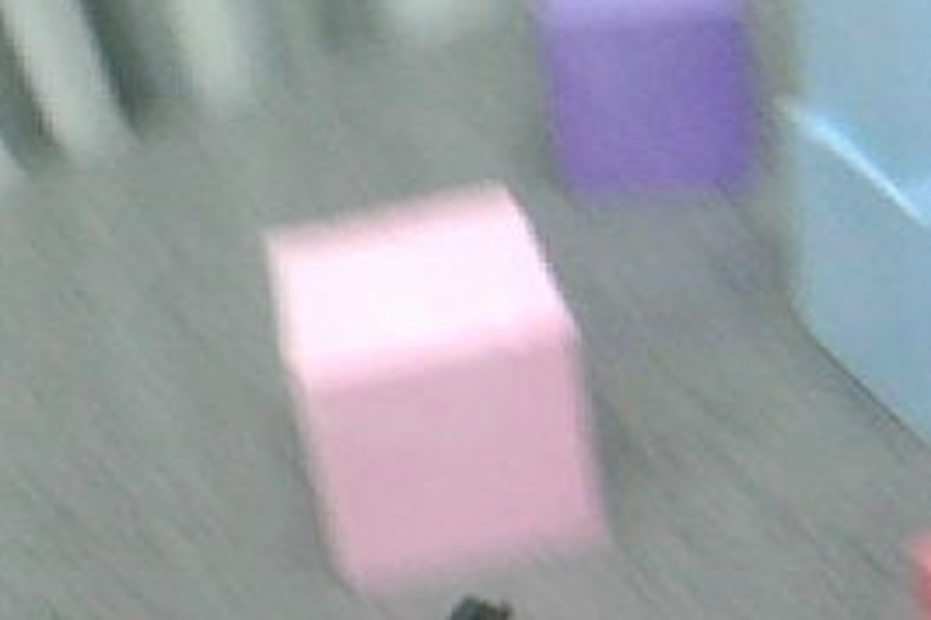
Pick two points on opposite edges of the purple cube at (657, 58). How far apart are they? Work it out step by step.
Physical size ≈ 6.1 cm
Opposite edges: (543, 66), (749, 53)
Apparent size = √((749 - 543)² + (66 - 53)²) = 206 px
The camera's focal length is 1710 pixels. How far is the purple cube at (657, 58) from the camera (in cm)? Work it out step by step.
Distance = focal length × physical size / apparent size = 1710 × 6.1 / 206 = 50.6 cm
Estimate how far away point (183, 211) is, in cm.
58.1
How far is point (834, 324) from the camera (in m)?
0.439
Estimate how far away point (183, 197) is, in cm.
59.0
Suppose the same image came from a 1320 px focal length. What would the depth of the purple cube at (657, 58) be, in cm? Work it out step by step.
Distance = focal length × physical size / apparent size = 1320 × 6.1 / 206 = 39.1 cm
